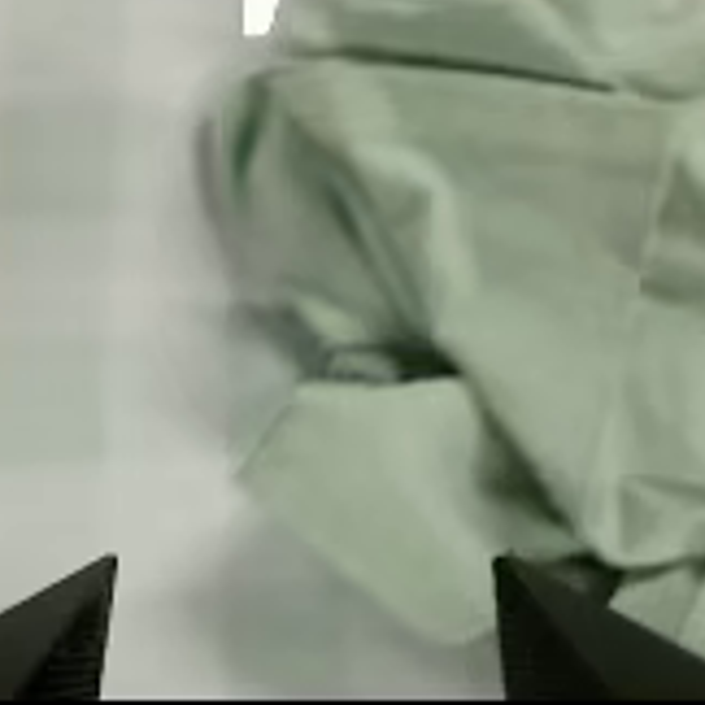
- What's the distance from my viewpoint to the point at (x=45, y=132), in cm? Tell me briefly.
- From the viewpoint of this photo, the point at (x=45, y=132) is 35.4 centimeters away.
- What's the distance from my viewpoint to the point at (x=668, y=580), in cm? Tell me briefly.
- From the viewpoint of this photo, the point at (x=668, y=580) is 31.2 centimeters away.
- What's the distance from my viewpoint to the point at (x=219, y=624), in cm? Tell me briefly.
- From the viewpoint of this photo, the point at (x=219, y=624) is 32.2 centimeters away.
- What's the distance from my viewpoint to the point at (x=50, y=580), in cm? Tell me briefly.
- From the viewpoint of this photo, the point at (x=50, y=580) is 31.4 centimeters away.
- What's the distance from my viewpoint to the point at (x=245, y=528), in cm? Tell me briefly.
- From the viewpoint of this photo, the point at (x=245, y=528) is 33.3 centimeters away.
